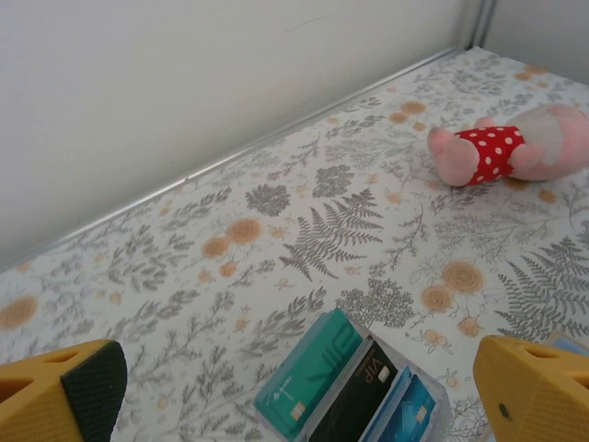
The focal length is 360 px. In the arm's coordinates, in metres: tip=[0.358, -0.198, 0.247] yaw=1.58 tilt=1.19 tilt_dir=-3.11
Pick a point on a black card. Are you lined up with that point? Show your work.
Black card: at (354, 396)
Where the gripper would land, going straight down: below the image
Offset right in the image ≈ 0.027 m
Offset up in the image ≈ 0.046 m
Image right, in the arm's axes = (cos(yaw), sin(yaw)) = (cos(1.58), sin(1.58)) = (-0.009, 1.000)
Image up, in the arm's axes = (-sin(yaw), cos(yaw)) = (-1.000, -0.009)
Move = offset right × image right + offset up × image up = 0.027 × (-0.009, 1.000) + 0.046 × (-1.000, -0.009) = (-0.046, 0.027) m
Goal = tip + move = (0.358, -0.198) + (-0.046, 0.027) = (0.312, -0.171) m
Distance to move = √((-0.046)² + 0.027²) = 0.053 m
Lined up (within 0.02 m)? 0.053 ≥ 0.02, so no
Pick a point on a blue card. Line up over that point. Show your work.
Blue card: at (409, 410)
Where the gripper would land, going straight down: below the image
Offset right in the image ≈ 0.067 m
Offset up in the image ≈ 0.039 m
Image right, in the arm's axes = (cos(yaw), sin(yaw)) = (cos(1.58), sin(1.58)) = (-0.009, 1.000)
Image up, in the arm's axes = (-sin(yaw), cos(yaw)) = (-1.000, -0.009)
Move = offset right × image right + offset up × image up = 0.067 × (-0.009, 1.000) + 0.039 × (-1.000, -0.009) = (-0.040, 0.067) m
Goal = tip + move = (0.358, -0.198) + (-0.040, 0.067) = (0.318, -0.131) m
Distance to move = √((-0.040)² + 0.067²) = 0.078 m
Lined up before the move (within 0.02 m)? 0.078 ≥ 0.02, so no
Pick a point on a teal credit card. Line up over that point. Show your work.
Teal credit card: at (308, 373)
Where the gripper would land, going straight down: below the image
Offset right in the image ≈ -0.005 m
Offset up in the image ≈ 0.061 m
Image right, in the arm's axes = (cos(yaw), sin(yaw)) = (cos(1.58), sin(1.58)) = (-0.009, 1.000)
Image up, in the arm's axes = (-sin(yaw), cos(yaw)) = (-1.000, -0.009)
Move = offset right × image right + offset up × image up = -0.005 × (-0.009, 1.000) + 0.061 × (-1.000, -0.009) = (-0.061, -0.006) m
Goal = tip + move = (0.358, -0.198) + (-0.061, -0.006) = (0.297, -0.204) m
Distance to move = √((-0.061)² + (-0.006)²) = 0.061 m
Lined up before the move (within 0.02 m)? 0.061 ≥ 0.02, so no
